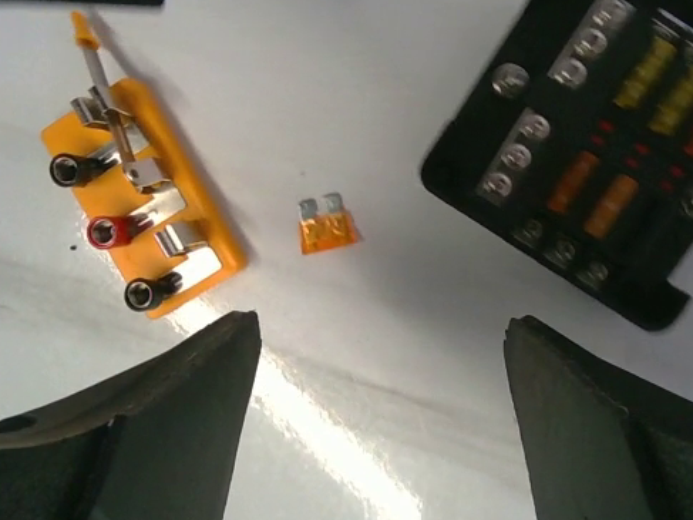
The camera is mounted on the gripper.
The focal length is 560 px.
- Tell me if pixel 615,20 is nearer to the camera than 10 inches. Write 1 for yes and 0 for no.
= 1
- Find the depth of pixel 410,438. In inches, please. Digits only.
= 8.1
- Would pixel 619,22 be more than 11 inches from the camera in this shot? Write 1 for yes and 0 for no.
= 0
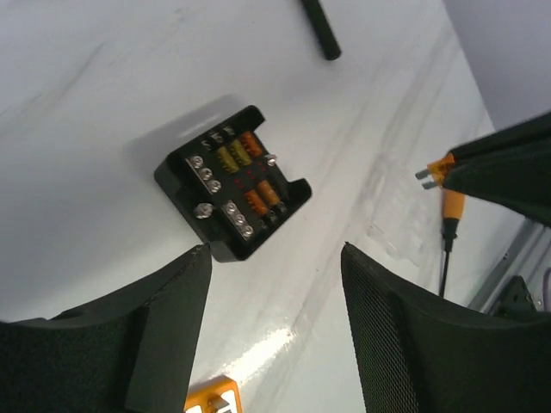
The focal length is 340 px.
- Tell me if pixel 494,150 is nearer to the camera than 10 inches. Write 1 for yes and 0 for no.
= 1
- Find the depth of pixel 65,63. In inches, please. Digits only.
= 8.5
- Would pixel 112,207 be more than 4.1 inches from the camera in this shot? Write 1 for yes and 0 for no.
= 1
